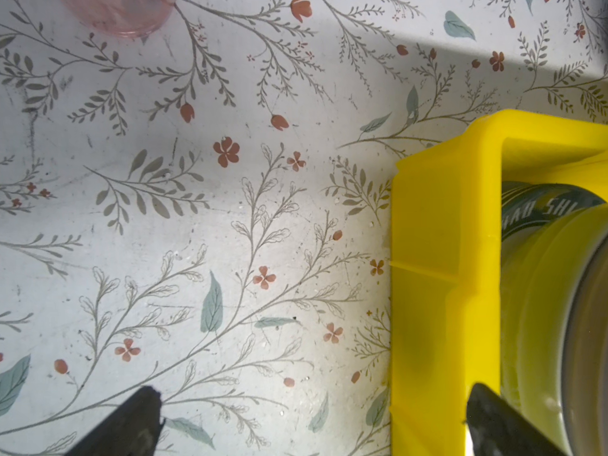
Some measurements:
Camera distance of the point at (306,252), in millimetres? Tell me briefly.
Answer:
From the lens, the point at (306,252) is about 215 millimetres away.
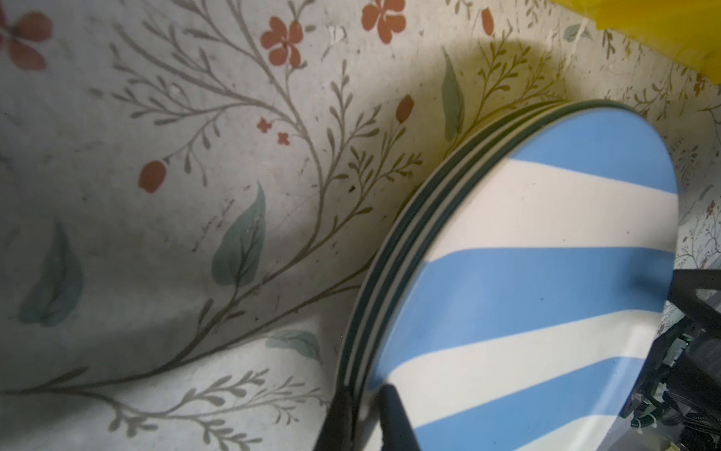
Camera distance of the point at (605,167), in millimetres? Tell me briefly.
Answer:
From the lens, the point at (605,167) is about 125 millimetres away.
